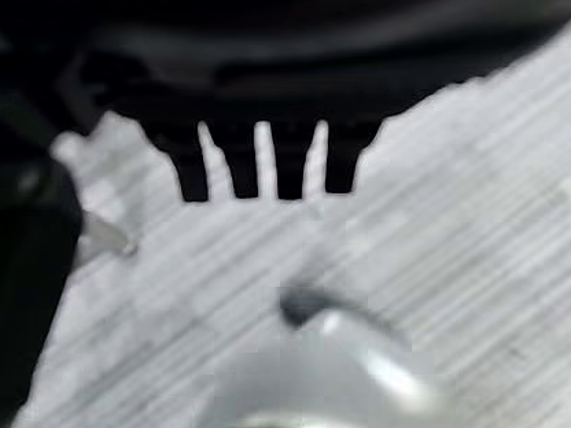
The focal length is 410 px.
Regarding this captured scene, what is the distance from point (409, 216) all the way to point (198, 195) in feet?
1.732

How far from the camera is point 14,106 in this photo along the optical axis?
2.39 inches

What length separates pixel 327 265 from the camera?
0.634 metres

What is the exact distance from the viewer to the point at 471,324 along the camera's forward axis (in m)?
0.579

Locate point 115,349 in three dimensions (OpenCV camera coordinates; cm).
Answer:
(-27.6, 22.0, 67.0)

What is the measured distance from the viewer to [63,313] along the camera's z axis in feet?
2.342

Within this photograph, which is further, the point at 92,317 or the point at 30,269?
the point at 92,317

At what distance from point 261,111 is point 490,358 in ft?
1.996

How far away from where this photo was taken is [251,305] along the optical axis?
640 millimetres

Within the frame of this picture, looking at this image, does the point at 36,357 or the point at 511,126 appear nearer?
the point at 36,357

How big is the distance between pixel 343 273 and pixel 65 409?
19.55 inches

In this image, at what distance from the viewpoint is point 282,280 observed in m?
0.641

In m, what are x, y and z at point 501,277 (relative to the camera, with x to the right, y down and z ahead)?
(0.303, 0.090, 0.586)

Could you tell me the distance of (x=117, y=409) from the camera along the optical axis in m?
0.640

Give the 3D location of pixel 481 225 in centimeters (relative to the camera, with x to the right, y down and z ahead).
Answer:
(28.5, 1.7, 60.7)

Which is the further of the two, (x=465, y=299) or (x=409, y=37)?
(x=465, y=299)

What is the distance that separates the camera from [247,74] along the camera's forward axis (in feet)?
0.194

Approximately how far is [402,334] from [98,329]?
490 millimetres

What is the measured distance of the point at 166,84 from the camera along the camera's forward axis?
0.062 meters

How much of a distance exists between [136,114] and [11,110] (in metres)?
0.019

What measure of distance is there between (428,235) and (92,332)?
565 mm
